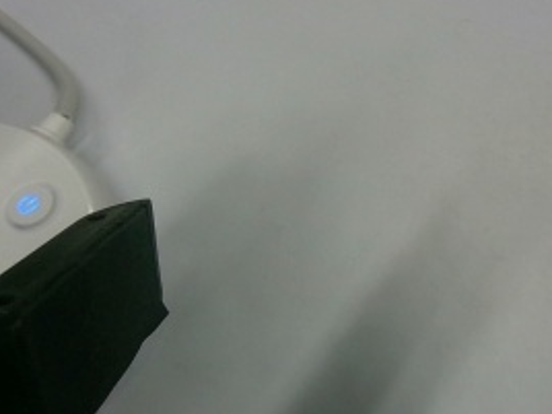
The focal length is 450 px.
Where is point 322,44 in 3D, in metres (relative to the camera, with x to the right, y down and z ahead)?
(0.024, -0.082, 0.222)

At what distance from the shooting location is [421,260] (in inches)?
6.80

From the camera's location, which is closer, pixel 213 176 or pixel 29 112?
pixel 213 176

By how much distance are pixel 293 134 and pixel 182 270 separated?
0.246ft

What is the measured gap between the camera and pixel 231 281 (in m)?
0.177

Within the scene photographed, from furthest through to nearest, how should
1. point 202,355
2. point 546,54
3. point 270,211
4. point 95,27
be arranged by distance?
point 95,27 > point 546,54 > point 270,211 > point 202,355

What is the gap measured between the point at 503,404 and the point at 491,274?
4.7 centimetres

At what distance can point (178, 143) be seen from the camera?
20.4 centimetres

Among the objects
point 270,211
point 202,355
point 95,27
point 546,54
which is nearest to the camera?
point 202,355

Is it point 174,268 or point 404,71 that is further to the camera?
point 404,71

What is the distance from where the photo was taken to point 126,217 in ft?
0.276

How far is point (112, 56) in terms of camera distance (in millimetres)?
228

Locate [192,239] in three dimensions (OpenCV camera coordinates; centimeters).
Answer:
(-3.2, 1.3, 18.5)

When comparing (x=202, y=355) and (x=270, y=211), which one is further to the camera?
(x=270, y=211)

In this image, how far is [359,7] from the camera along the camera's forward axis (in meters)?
0.230

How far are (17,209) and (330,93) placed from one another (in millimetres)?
133

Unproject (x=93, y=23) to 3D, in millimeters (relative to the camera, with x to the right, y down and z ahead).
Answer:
(-91, -93, 238)

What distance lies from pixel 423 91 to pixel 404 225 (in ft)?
0.231

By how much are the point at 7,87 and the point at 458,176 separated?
211mm

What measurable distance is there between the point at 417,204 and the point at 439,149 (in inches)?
1.19

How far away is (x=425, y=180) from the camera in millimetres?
187

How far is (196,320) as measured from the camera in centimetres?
17.2

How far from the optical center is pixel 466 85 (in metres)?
0.205
